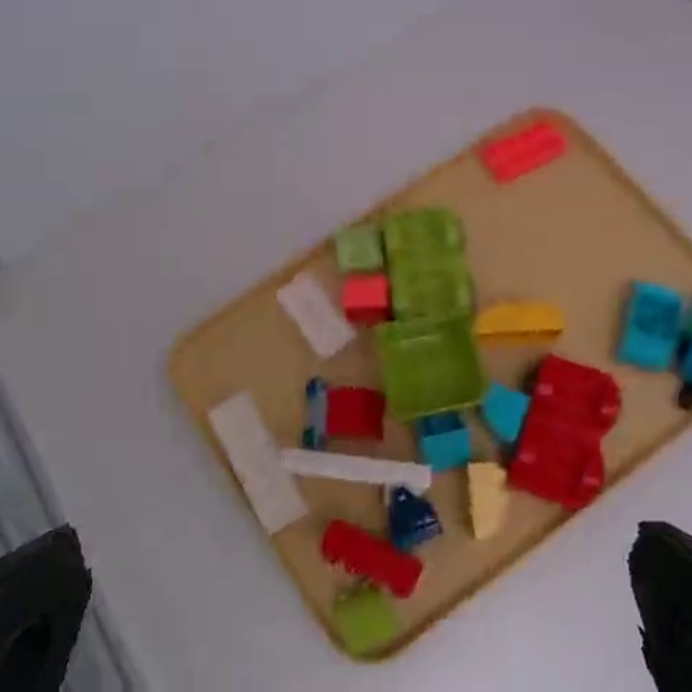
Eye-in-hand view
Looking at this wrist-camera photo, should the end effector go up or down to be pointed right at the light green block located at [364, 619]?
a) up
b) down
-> b) down
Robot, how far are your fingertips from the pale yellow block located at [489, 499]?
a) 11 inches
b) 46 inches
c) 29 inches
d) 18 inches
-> a) 11 inches
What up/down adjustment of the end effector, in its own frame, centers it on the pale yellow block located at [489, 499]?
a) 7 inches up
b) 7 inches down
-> b) 7 inches down
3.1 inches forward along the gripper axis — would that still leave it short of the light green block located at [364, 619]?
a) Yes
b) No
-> a) Yes
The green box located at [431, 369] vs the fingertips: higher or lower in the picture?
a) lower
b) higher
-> b) higher
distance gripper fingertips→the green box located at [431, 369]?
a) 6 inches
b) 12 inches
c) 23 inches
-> b) 12 inches
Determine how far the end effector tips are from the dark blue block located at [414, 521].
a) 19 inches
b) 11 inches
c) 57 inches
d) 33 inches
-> b) 11 inches
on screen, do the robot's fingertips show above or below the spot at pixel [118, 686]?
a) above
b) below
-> a) above
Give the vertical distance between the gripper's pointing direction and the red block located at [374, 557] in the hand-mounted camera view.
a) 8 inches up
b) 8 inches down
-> b) 8 inches down
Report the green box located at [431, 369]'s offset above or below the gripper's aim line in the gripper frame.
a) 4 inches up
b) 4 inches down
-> b) 4 inches down
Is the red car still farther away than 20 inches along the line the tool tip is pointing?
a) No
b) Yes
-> a) No
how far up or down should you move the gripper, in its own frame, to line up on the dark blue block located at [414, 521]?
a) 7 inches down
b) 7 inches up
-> a) 7 inches down
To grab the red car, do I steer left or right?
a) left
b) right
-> b) right
